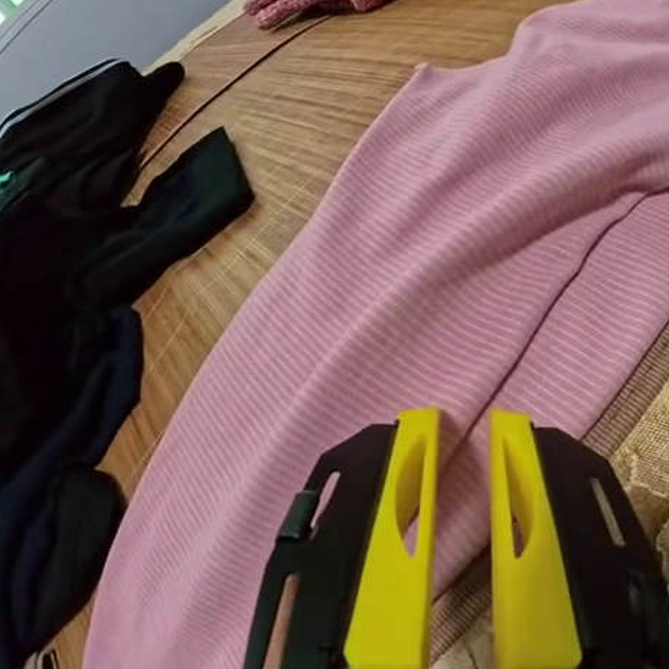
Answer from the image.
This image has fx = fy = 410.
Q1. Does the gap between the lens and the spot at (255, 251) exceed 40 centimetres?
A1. yes

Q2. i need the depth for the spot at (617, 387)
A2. 19.7 centimetres

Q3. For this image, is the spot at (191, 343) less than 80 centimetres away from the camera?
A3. yes

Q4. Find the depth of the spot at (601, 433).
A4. 19.9 centimetres

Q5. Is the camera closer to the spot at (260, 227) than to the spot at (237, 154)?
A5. yes

